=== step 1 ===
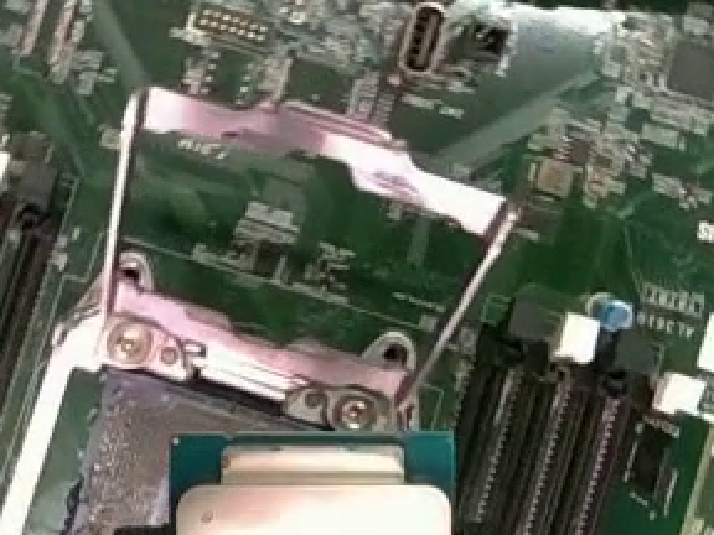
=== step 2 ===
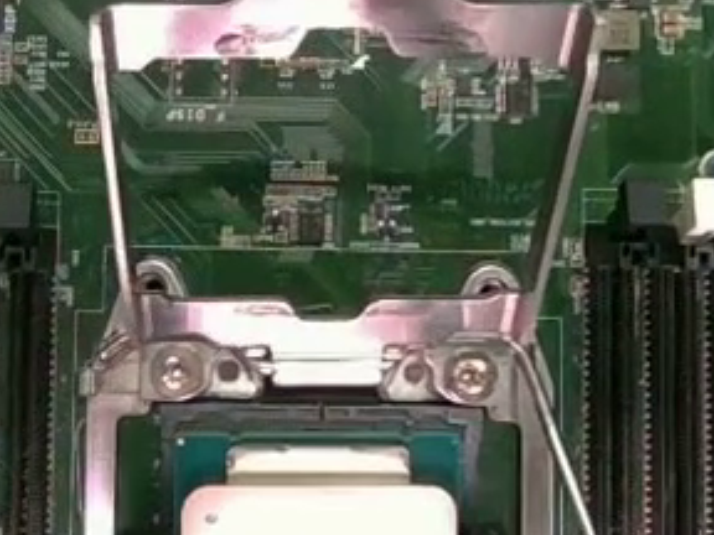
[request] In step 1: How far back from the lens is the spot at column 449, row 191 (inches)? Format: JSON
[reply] {"value_in": 8.0}
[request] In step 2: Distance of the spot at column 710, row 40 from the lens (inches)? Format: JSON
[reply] {"value_in": 6.7}
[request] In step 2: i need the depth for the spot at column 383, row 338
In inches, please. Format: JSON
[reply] {"value_in": 6.4}
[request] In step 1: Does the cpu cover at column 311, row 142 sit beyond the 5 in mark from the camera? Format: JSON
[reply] {"value": true}
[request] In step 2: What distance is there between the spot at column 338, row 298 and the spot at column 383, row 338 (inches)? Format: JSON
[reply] {"value_in": 0.4}
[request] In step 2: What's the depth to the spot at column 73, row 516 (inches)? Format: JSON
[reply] {"value_in": 6.3}
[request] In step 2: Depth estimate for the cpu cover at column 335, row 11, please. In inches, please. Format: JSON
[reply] {"value_in": 6.1}
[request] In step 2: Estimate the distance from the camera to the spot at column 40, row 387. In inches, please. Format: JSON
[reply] {"value_in": 6.2}
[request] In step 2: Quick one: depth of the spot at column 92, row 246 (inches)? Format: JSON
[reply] {"value_in": 6.3}
